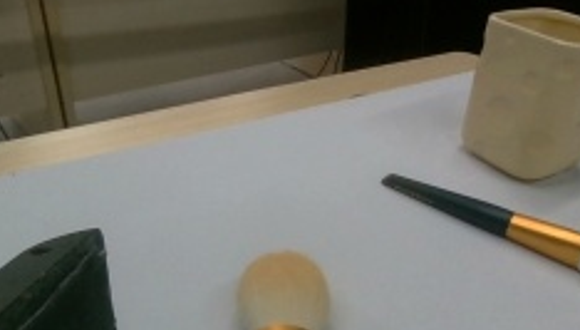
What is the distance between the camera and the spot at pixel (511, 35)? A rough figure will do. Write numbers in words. fifteen inches
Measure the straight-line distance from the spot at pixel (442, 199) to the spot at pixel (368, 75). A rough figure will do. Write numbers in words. twelve inches
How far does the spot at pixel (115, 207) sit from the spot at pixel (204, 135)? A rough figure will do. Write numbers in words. five inches
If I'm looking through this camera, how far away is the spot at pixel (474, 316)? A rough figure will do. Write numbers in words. eleven inches
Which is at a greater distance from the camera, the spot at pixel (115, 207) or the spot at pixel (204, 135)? the spot at pixel (204, 135)
